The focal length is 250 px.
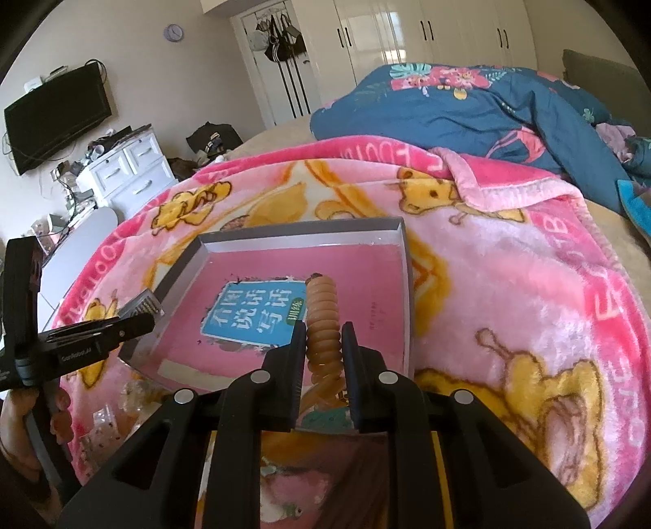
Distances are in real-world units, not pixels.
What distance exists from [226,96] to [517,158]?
289.4 cm

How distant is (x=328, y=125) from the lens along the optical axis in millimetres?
594

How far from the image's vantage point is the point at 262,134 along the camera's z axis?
1.223 metres

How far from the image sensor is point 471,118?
0.353 metres

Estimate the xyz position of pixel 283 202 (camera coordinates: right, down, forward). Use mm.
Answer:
(-74, -121, 448)

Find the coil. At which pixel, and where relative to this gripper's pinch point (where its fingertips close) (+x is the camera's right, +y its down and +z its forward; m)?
[322,321], offset (-0.001, -0.010, -0.010)

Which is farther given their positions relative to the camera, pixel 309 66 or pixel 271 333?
pixel 309 66

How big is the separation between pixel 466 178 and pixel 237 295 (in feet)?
1.209

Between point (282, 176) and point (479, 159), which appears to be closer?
point (479, 159)

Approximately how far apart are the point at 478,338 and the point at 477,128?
412 millimetres

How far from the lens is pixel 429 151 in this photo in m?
0.390

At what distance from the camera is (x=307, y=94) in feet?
8.592

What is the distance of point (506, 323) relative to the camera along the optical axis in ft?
0.587

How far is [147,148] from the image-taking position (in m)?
1.143

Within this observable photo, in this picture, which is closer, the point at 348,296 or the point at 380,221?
the point at 348,296

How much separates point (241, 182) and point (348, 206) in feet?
1.004

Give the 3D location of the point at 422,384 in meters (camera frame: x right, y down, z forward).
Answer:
(0.078, 0.092, 0.171)

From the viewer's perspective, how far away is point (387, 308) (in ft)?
0.765
